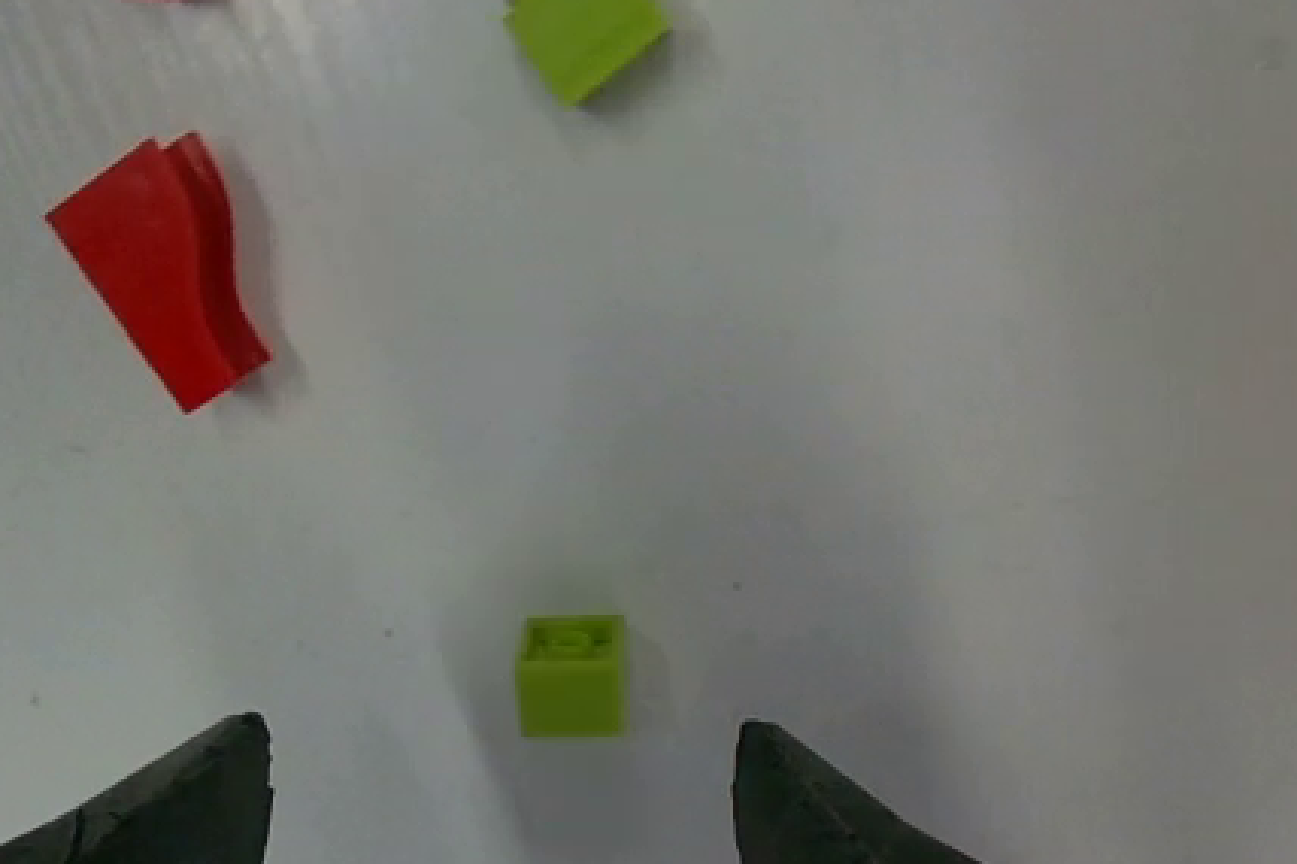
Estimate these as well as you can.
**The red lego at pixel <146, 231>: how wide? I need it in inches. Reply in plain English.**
In reality, the red lego at pixel <146, 231> is 0.8 in wide.

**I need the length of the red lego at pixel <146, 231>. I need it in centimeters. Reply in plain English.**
Based on the photo, the length of the red lego at pixel <146, 231> is estimated at 3.3 cm.

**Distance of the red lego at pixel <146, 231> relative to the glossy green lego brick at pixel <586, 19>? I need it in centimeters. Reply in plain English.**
The 3D distance between the glossy green lego brick at pixel <586, 19> and the red lego at pixel <146, 231> comes to 6.3 cm.

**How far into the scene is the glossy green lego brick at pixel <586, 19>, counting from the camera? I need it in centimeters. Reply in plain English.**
The estimated depth of the glossy green lego brick at pixel <586, 19> from the camera is 14.0 cm.

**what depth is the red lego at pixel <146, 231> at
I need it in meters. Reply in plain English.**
The red lego at pixel <146, 231> sits 0.156 m from the camera.

